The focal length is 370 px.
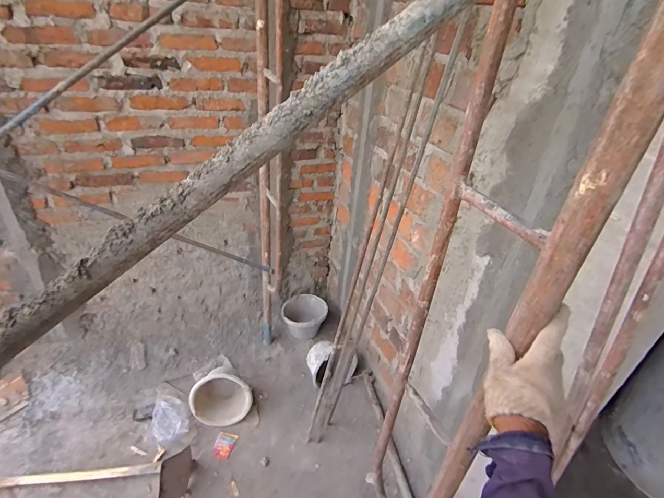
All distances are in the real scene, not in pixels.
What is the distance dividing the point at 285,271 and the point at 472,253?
127.7 centimetres

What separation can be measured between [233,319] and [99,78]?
53.43 inches

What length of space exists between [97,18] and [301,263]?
1.437 meters

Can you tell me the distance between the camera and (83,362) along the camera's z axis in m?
1.909

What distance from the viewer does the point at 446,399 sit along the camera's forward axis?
1.319 metres

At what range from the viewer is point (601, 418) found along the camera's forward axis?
5.887ft

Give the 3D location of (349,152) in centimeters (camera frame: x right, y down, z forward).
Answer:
(8.6, -47.8, 182.1)

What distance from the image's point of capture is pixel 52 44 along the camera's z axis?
1294 millimetres

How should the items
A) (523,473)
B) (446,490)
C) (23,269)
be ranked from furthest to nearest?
(23,269) → (446,490) → (523,473)

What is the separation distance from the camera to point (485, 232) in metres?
1.055

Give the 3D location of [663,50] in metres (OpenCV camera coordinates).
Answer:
(0.260, -0.155, 0.288)

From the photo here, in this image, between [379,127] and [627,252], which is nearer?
[627,252]

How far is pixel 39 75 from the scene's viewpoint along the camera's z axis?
132.7 cm

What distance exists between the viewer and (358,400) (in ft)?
5.829

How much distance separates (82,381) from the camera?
181.2 centimetres

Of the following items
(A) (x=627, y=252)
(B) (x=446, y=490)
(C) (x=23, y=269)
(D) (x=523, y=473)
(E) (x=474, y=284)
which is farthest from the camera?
(C) (x=23, y=269)

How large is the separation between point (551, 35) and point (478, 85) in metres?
0.517

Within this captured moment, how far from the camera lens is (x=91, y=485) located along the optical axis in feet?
4.746

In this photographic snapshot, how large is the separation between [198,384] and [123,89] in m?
1.255

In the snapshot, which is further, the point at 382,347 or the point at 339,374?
the point at 382,347

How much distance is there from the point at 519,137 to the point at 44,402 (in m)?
2.186

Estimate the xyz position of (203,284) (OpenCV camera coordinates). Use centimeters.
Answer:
(-70.9, 19.8, 204.0)

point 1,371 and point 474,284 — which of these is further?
point 1,371
